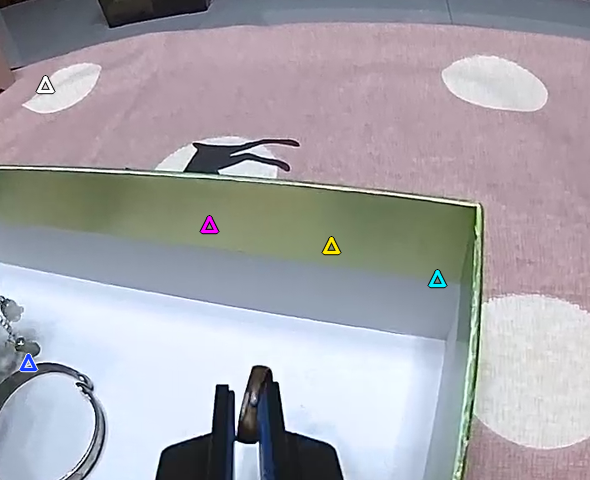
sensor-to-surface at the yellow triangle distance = 168 millimetres
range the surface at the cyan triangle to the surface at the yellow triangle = 37 millimetres
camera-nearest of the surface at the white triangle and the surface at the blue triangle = the surface at the blue triangle
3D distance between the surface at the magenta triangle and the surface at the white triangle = 307 millimetres
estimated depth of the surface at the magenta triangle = 176 millimetres
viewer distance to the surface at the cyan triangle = 165 millimetres
